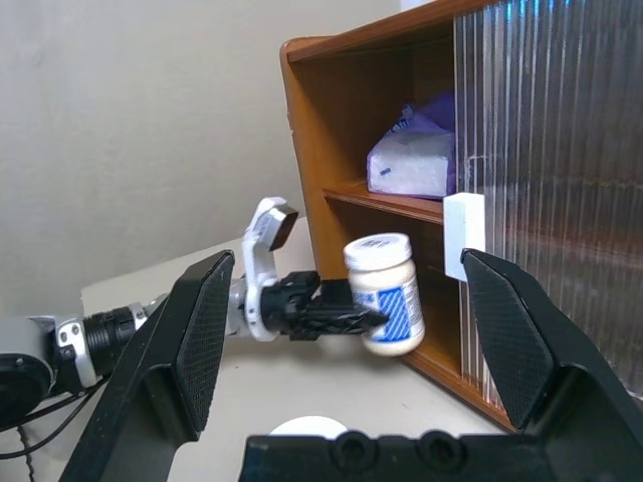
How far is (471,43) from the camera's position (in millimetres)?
216

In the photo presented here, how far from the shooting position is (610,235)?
191 mm

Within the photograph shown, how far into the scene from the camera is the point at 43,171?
81.9cm

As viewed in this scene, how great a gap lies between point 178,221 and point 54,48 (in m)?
0.43

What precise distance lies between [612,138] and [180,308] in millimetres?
199

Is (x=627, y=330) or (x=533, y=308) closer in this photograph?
(x=533, y=308)

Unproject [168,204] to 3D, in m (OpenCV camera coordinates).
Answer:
(-0.362, -0.088, 0.967)

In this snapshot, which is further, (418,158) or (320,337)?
(320,337)

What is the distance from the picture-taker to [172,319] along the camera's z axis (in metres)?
0.08

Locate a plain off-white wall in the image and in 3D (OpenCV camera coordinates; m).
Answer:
(141, 119), at (-0.396, -0.273, 0.892)

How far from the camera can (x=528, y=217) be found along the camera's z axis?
0.22 m

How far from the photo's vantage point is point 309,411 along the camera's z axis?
0.34 meters

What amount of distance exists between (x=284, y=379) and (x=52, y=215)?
2.417 ft

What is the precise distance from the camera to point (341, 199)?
38.6cm

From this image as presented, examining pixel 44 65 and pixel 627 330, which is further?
pixel 44 65

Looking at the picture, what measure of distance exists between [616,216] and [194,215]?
94.0 centimetres

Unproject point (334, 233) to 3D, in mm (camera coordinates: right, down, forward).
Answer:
(19, -7, 424)

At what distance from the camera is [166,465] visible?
73mm
